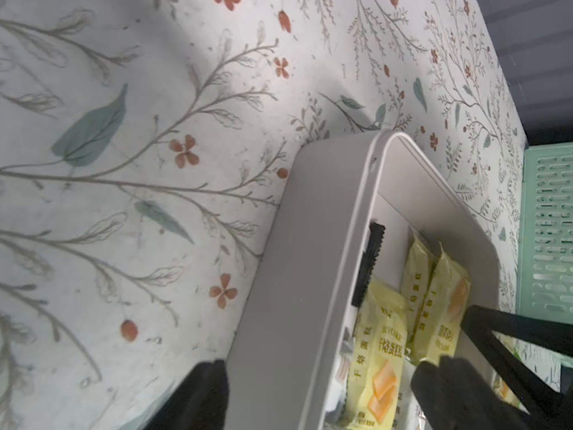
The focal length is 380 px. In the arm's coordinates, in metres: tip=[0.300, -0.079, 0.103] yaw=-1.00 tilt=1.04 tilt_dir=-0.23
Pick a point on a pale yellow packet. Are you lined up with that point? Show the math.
Pale yellow packet: pixel (374, 378)
Going straight down, the gripper lands at: (154, 326)
Error right in the image ≈ 0.129 m
Error up in the image ≈ -0.046 m
Image right, in the arm's axes = (cos(yaw), sin(yaw)) = (cos(-1.00), sin(-1.00)) = (0.540, -0.841)
Image up, in the arm's axes = (-sin(yaw), cos(yaw)) = (0.841, 0.540)
Move = error right × image right + error up × image up = 0.129 × (0.540, -0.841) + (-0.046) × (0.841, 0.540) = (0.031, -0.133) m
Goal = tip + move = (0.300, -0.079) + (0.031, -0.133) = (0.331, -0.212) m
Length of the move = √(0.031² + (-0.133)²) = 0.137 m
Lined up (within 0.02 m)? 0.137 ≥ 0.02, so no
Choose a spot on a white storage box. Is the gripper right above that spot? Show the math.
White storage box: pixel (367, 176)
Going straight down, the gripper lands at: (154, 326)
Error right in the image ≈ 0.070 m
Error up in the image ≈ 0.059 m
Image right, in the arm's axes = (cos(yaw), sin(yaw)) = (cos(-1.00), sin(-1.00)) = (0.540, -0.841)
Image up, in the arm's axes = (-sin(yaw), cos(yaw)) = (0.841, 0.540)
Move = error right × image right + error up × image up = 0.070 × (0.540, -0.841) + 0.059 × (0.841, 0.540) = (0.087, -0.027) m
Goal = tip + move = (0.300, -0.079) + (0.087, -0.027) = (0.387, -0.106) m
Length of the move = √(0.087² + (-0.027)²) = 0.091 m
Lined up (within 0.02 m)? 0.091 ≥ 0.02, so no
